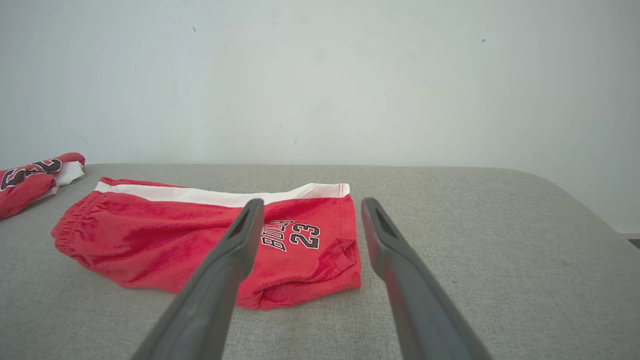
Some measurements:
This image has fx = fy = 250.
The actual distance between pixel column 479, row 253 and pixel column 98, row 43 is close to 77 cm.
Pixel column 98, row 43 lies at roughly 50 cm from the camera.
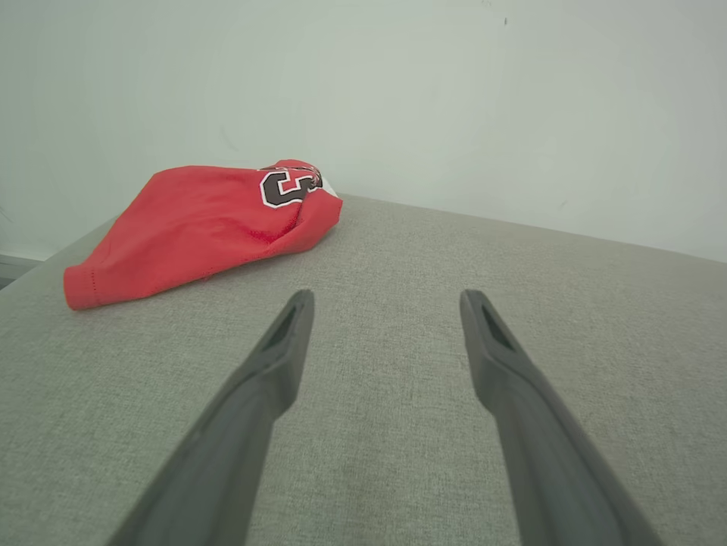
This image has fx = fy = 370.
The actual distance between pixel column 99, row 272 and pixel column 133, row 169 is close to 46 cm.
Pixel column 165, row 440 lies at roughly 19 cm from the camera.
